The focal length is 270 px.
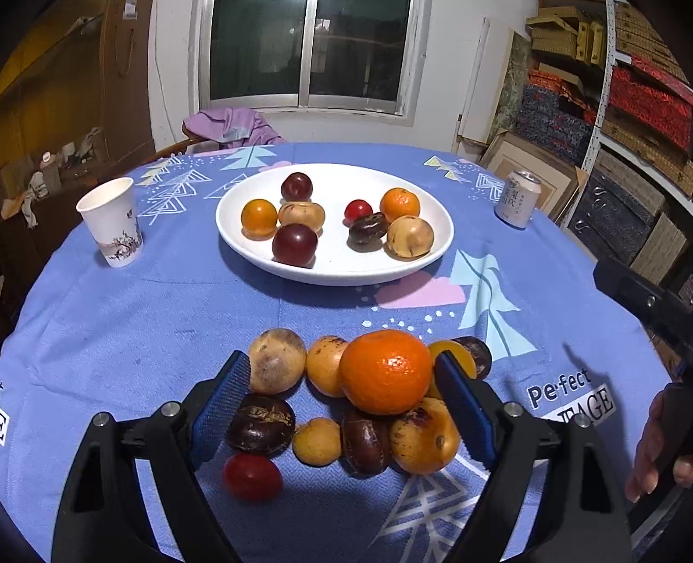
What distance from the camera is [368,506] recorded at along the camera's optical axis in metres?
0.11

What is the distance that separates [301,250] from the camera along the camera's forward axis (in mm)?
215

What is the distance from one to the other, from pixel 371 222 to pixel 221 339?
0.17 m

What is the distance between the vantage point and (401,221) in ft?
0.81

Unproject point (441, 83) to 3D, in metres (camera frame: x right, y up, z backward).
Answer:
(0.521, 1.075, -1.108)

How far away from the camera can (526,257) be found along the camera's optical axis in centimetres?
32.2

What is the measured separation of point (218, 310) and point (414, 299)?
17.0 cm

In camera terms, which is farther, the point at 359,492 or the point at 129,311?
the point at 129,311

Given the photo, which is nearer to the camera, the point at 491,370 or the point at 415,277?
the point at 491,370

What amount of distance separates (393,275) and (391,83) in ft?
4.94

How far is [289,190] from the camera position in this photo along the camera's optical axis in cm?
30.6

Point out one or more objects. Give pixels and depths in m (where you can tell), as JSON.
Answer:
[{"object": "small red fruit", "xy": [251, 475], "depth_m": 0.099}, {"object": "paper cup", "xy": [111, 221]}, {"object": "blue tablecloth", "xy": [126, 324], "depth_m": 0.174}, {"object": "white oval plate", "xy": [335, 272]}, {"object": "big orange", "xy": [385, 371], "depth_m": 0.109}]

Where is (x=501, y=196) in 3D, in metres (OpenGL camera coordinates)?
(0.264, 0.145, -0.390)

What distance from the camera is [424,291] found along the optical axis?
245mm

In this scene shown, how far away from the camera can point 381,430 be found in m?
0.12

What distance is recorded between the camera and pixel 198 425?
0.207 feet

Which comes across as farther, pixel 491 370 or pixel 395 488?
pixel 491 370

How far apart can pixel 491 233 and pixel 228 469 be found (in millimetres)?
406
